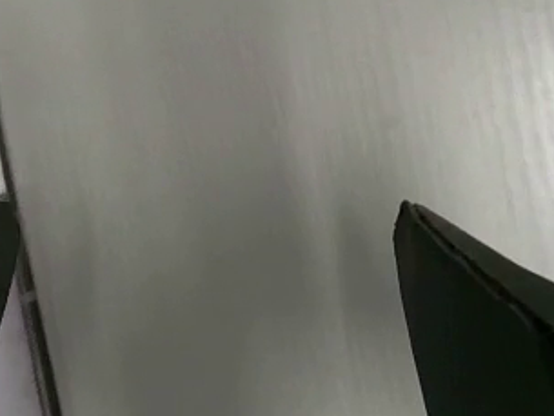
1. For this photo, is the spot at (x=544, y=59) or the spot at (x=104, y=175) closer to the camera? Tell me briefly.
The closer one is the spot at (x=544, y=59).
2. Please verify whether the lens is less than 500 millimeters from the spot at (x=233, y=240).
Yes
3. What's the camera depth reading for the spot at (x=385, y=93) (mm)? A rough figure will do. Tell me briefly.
I'd estimate 218 millimeters.
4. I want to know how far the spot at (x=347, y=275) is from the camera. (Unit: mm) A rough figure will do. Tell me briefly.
Looks like 227 millimeters.
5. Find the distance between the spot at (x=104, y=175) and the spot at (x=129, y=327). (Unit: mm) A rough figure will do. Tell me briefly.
approx 53 millimeters
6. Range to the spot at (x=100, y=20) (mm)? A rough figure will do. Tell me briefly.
Somewhere near 235 millimeters.
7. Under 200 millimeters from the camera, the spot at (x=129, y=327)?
No
